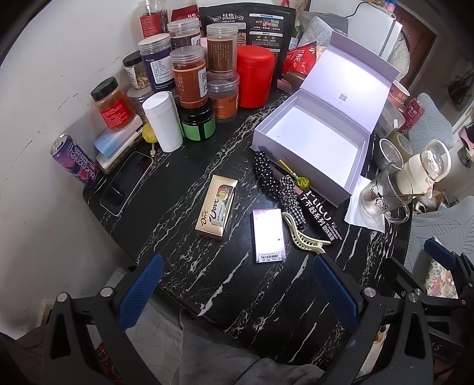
**In the photo, is the phone right or left of the green lollipop?
(1) right
(2) left**
(2)

**Moving the small purple box near (268, 235) horizontally to reach the phone: right or left?
(1) right
(2) left**
(2)

**Relative to the photo, should the long black box near (321, 218) be pushed down or up so it arrives at the white bottle?
(1) down
(2) up**
(2)

**in the image, relative to the red tin near (255, 77), is the white bottle left or right?
(1) right
(2) left**
(2)

**Left or right: which way does the white bottle travel to reach the long black box near (321, 218) in this shot?
(1) right
(2) left**
(1)

**To reach the red tin near (255, 77), which vertical direction in the picture must the gold Dove chocolate box near (217, 209) travel?
(1) down
(2) up**
(2)

**relative to the gold Dove chocolate box near (217, 209), is the long black box near (321, 218) left or right in the picture?
(1) left
(2) right**
(2)

